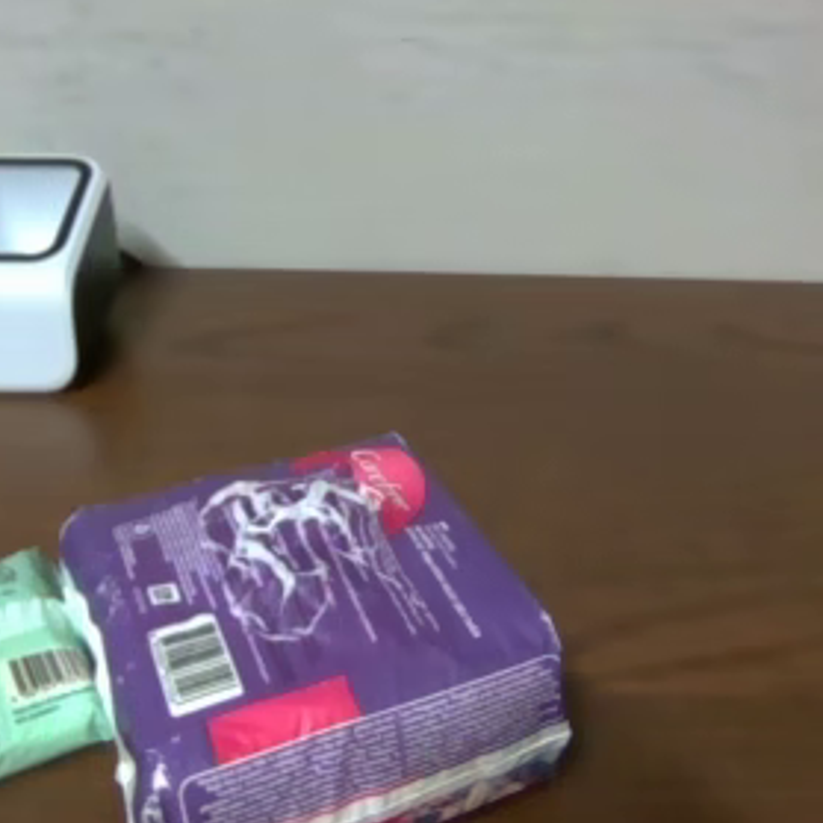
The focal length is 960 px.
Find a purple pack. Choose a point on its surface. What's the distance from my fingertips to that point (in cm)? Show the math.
Where the fingertips would meet: at (414, 769), depth ≈ 9.5 cm
Purple pack: at (323, 641), depth ≈ 25.7 cm
Forward = object depth - fingertip depth = 25.7 - 9.5 = 16.2 cm
Right of the fingertips ≈ -2.5 cm
Down from the fingertips ≈ 2.5 cm
Straight-line distance = √(forward² + right² + down²) = √(16.2² + (-2.5)² + 2.5²) = 16.6 cm
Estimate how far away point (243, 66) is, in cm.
55.5
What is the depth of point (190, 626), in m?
0.261
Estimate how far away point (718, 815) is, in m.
0.278
